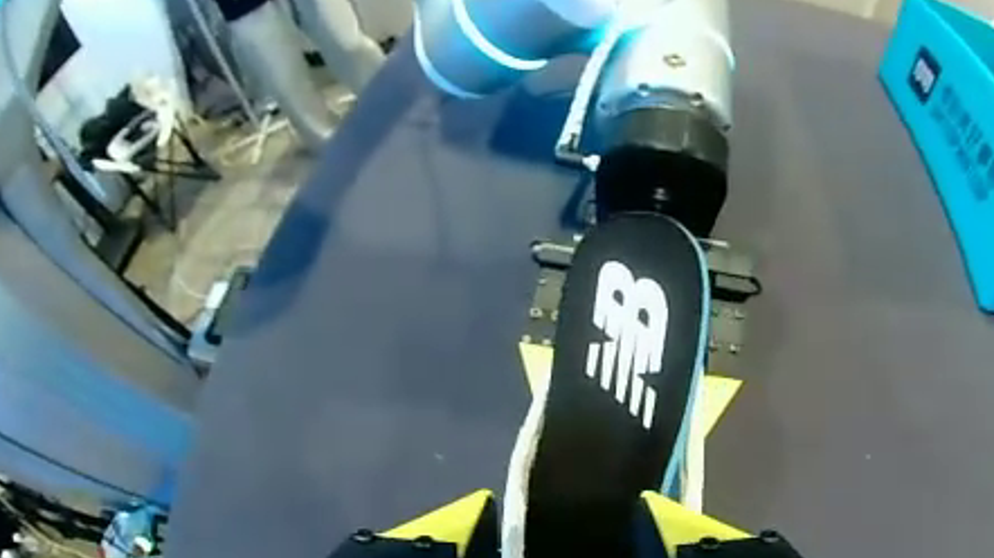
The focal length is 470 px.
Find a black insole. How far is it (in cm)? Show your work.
Location: (630, 340)
Edge pixels: (542, 430), (680, 454)
Apparent span = √((680 − 542)² + (454 − 430)²) = 140 px
Real span ≈ 5.6 cm
Depth = focal length × real span / apparent span = 470 × 5.6 / 140 = 18.8 cm
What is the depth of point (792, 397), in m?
0.279
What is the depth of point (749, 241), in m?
0.339
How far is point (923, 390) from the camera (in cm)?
27.0
